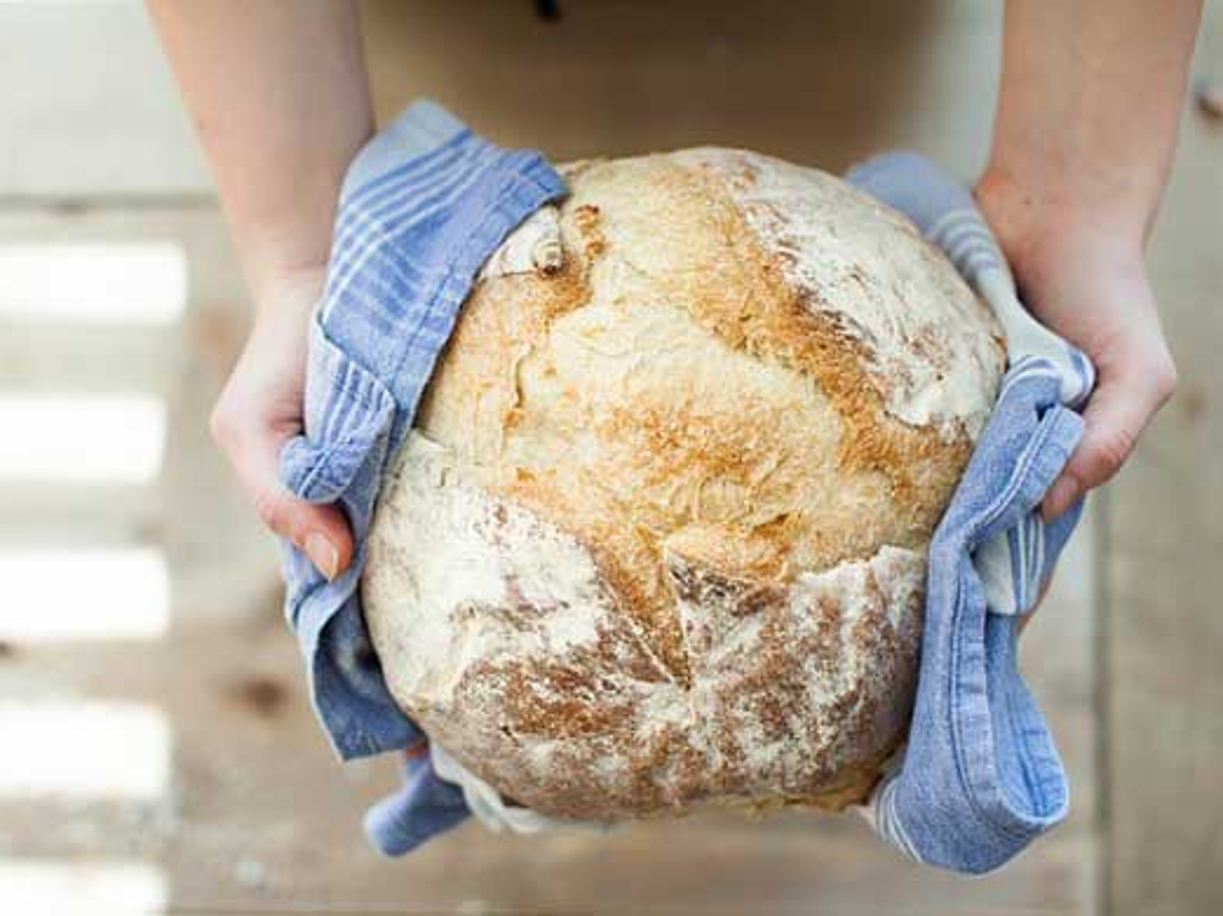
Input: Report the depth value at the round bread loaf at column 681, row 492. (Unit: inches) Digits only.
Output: 31.0
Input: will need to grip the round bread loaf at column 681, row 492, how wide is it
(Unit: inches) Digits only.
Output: 9.6
